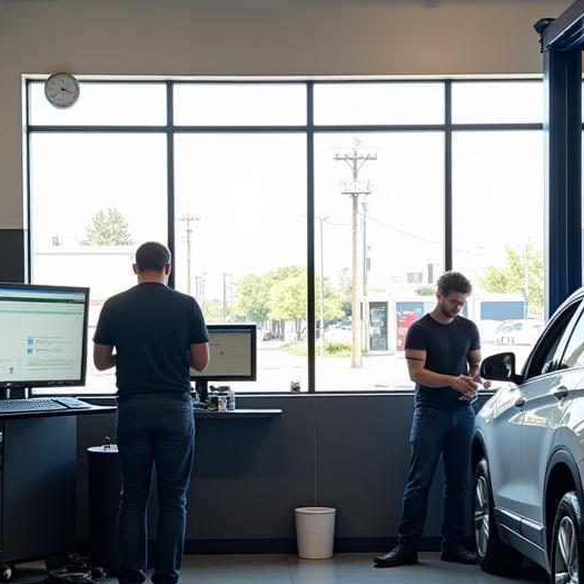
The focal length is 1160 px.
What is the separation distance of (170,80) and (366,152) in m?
1.40

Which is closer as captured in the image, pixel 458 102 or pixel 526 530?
pixel 526 530

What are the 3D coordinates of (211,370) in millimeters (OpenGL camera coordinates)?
(-506, -500, -7277)

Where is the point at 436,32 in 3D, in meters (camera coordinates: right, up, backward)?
(0.96, 1.71, -7.85)

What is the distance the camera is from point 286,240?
7862 millimetres

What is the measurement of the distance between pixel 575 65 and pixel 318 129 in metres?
1.76

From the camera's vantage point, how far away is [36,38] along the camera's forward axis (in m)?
7.70

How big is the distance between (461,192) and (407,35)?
1105mm

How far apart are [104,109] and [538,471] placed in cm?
413

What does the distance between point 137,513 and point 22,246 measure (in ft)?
8.07

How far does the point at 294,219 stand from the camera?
7866 millimetres

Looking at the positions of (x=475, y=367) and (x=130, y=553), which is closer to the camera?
(x=130, y=553)

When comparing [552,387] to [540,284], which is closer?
[552,387]

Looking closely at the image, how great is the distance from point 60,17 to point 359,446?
3.44m

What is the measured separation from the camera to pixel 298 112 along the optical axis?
7.89 meters

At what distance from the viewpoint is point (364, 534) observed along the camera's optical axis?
752 cm

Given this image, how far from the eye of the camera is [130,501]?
585cm

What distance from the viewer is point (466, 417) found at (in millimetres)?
6994

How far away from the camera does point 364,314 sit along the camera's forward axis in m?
7.87

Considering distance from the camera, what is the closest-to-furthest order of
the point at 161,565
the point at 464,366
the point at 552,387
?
the point at 552,387 → the point at 161,565 → the point at 464,366

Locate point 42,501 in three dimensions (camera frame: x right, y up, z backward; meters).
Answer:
(-1.43, -1.20, -6.56)

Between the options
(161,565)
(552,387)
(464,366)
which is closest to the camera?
(552,387)

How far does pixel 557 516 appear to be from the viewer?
4711 millimetres
